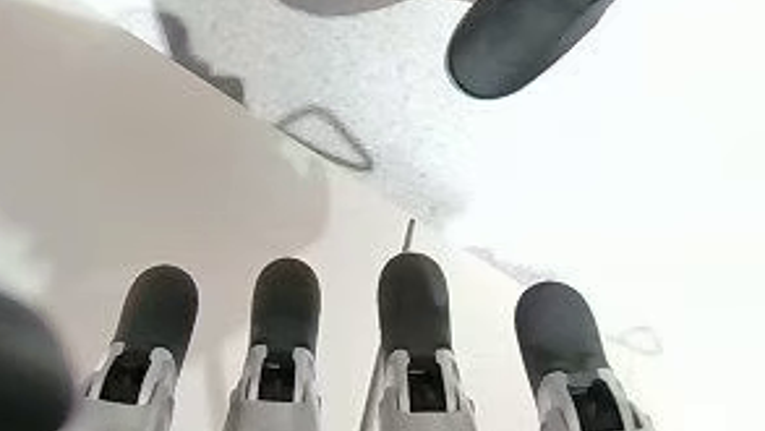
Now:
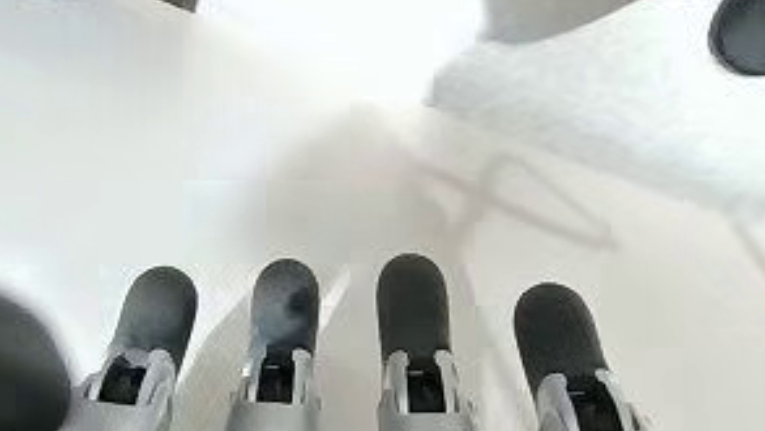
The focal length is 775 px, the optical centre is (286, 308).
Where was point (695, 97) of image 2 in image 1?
[421, 105]
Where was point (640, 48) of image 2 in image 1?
[382, 48]
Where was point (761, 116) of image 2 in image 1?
[472, 133]
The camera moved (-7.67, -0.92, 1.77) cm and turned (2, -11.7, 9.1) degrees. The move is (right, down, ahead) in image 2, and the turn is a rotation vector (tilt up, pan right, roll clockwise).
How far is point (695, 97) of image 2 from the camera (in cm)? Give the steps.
Match in image 1: (421, 105)
Lens distortion: small
Corrected for the turn = (421, 105) rotated by (-2, 11.7, -9.1) degrees = (555, 91)
Disparity in x = 555 − 695 = -140 px
Pixels from centre = 555 − 286 = 269 px
Depth = (focal length × move right − pixels from centre × move ahead) ÷ disparity = (775 × (-7.67) − 269 × 1.77) ÷ (-140) = (-5944.25 − 476.13) ÷ (-140) = -6420.38 ÷ (-140) = 45.9 cm
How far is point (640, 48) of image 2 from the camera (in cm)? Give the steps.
Match in image 1: (382, 48)
Lens distortion: small
Corrected for the turn = (382, 48) rotated by (-2, 11.7, -9.1) degrees = (504, 43)
Disparity in x = 504 − 640 = -136 px
Pixels from centre = 504 − 286 = 218 px
Depth = (focal length × move right − pixels from centre × move ahead) ÷ disparity = (775 × (-7.67) − 218 × 1.77) ÷ (-136) = (-5944.25 − 385.86) ÷ (-136) = -6330.11 ÷ (-136) = 46.5 cm
